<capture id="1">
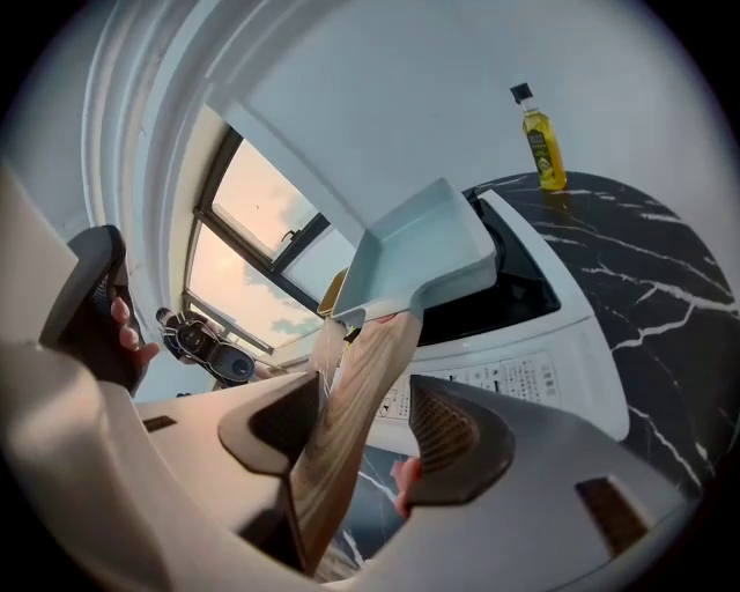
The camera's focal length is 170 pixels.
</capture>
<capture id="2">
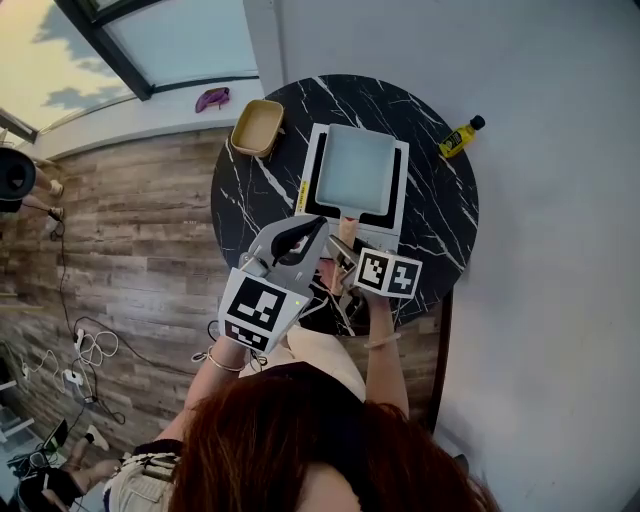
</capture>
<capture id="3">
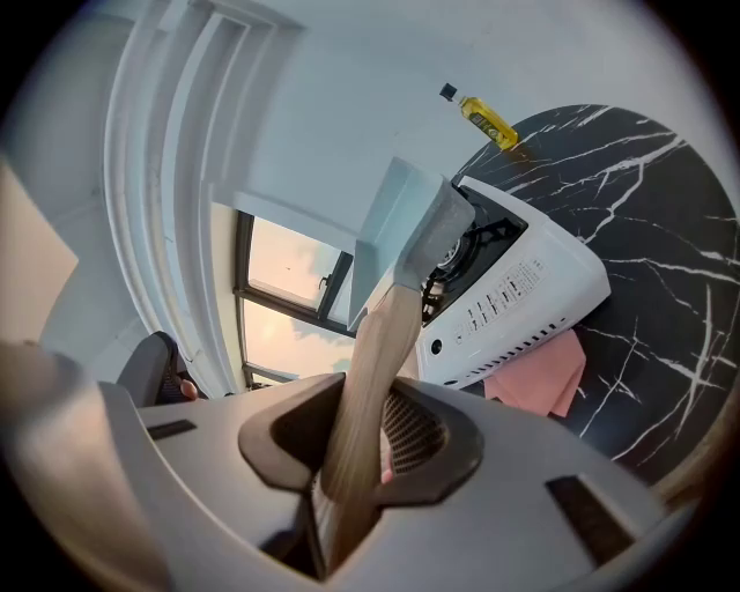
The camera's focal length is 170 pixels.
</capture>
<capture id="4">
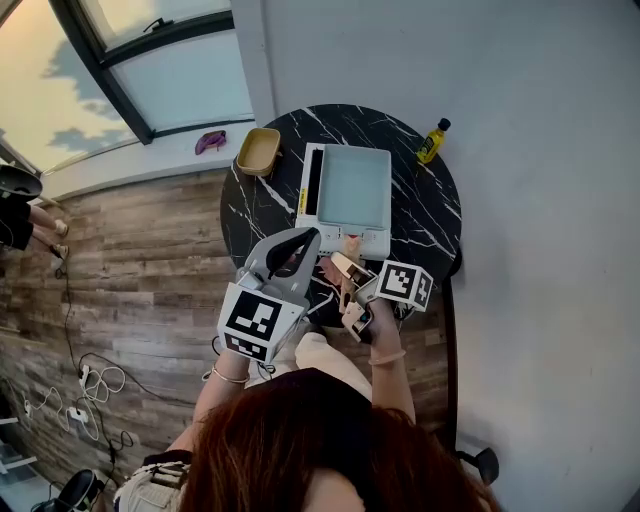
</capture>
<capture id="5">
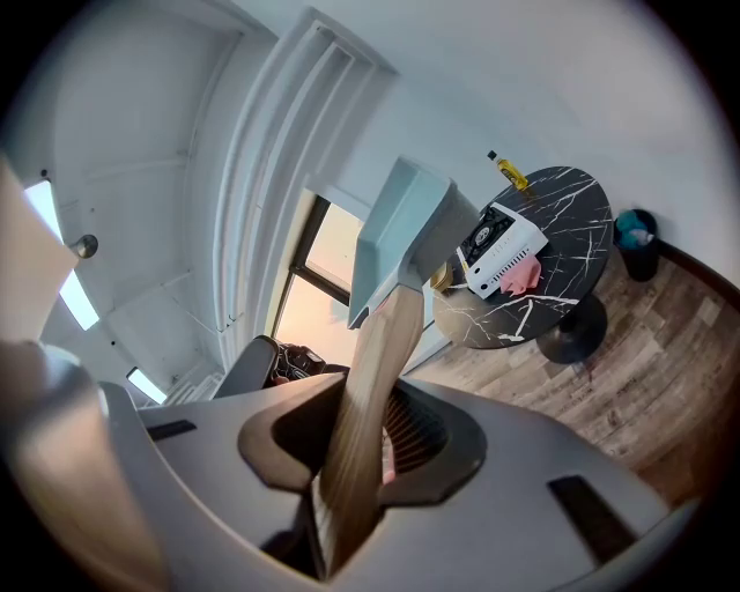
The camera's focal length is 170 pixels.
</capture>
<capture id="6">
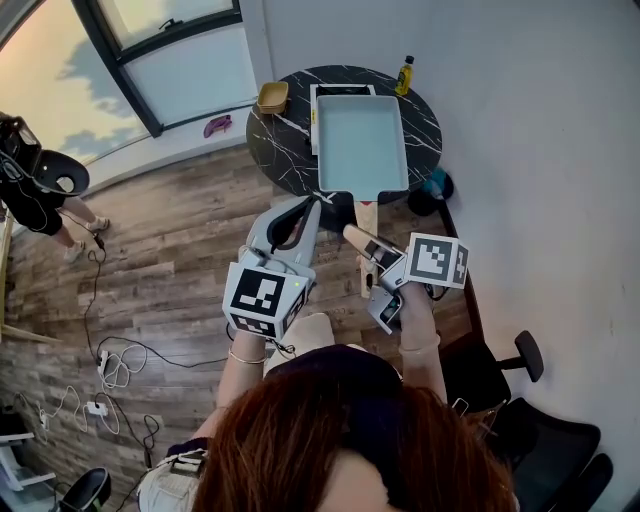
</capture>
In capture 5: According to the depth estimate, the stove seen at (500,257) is 0.428 m from the camera.
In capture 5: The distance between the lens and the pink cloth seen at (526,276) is 0.361 m.
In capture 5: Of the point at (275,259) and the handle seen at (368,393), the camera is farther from the point at (275,259).
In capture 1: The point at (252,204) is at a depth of 1.116 m.
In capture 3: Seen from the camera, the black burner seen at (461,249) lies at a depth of 0.261 m.
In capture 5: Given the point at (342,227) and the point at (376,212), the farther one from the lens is the point at (342,227).
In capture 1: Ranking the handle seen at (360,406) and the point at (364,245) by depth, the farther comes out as the point at (364,245).
